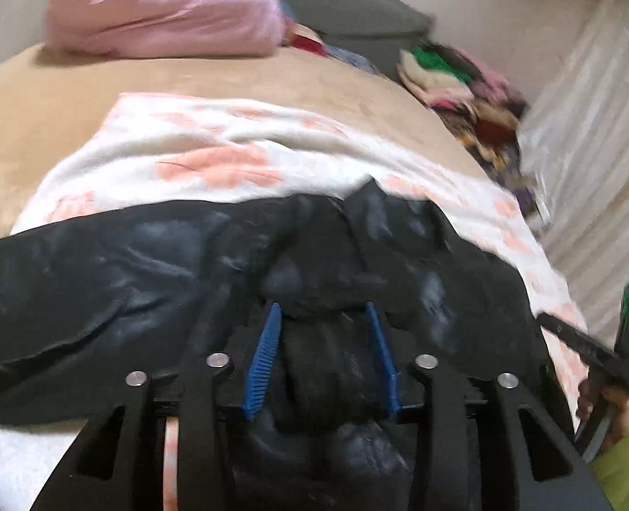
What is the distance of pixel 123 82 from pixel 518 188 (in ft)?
6.431

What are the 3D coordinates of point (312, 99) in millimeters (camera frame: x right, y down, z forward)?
(-8, -396, 633)

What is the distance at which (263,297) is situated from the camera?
0.693 ft

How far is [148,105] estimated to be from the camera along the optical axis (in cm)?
32.9

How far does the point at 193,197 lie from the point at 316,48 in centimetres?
142.4

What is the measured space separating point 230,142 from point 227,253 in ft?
0.622

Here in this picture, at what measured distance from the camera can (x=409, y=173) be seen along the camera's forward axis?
0.515 meters

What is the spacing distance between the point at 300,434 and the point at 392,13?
2.134 m

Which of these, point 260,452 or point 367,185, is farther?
point 367,185

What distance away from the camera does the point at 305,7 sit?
1.213 m

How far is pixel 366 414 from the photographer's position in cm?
17.4

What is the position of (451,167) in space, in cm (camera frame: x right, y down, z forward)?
(40.1, -25.4, 71.8)

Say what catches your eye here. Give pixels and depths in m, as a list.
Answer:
- black leather jacket (142,270): 0.175 m

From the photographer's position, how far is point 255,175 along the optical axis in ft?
1.051

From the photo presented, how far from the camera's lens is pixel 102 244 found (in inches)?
6.77

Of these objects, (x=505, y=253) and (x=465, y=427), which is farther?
(x=505, y=253)

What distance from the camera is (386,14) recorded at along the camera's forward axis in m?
1.290

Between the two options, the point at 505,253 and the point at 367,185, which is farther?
the point at 505,253
